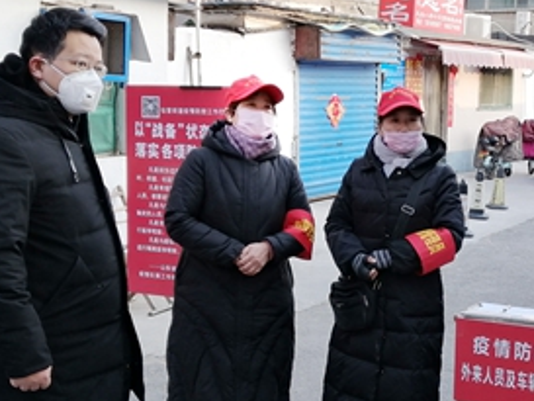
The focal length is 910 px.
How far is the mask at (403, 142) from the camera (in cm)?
328.5
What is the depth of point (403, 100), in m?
3.26
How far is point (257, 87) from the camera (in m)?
3.21
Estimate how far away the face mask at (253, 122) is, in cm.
324.5
